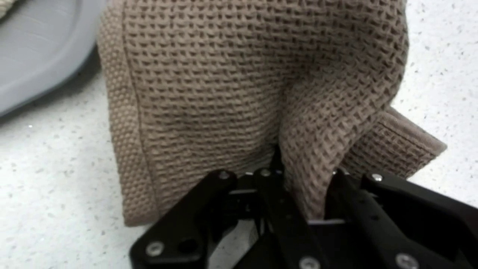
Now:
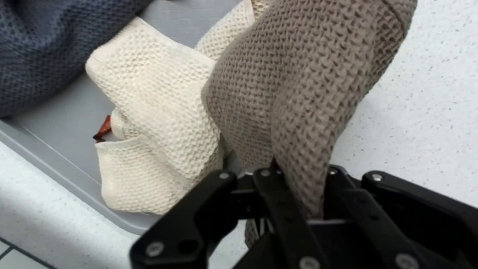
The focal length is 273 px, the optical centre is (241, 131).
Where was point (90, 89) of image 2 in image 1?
out of view
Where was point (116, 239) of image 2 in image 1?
out of view
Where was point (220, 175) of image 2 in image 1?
on the gripper
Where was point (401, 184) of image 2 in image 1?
on the gripper
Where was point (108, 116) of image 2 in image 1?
out of view
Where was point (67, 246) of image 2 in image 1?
out of view
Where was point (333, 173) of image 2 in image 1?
on the gripper
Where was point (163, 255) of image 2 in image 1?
on the gripper
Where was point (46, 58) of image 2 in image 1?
out of view
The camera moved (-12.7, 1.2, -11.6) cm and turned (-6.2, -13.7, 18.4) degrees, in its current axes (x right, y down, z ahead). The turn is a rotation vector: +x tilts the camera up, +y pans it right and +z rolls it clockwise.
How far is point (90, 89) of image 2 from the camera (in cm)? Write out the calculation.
Same point in image 1: out of view, so can't triangulate
Estimated depth ~ 29.0 cm
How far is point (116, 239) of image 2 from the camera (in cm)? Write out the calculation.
Same point in image 1: out of view, so can't triangulate
Estimated depth ~ 34.9 cm
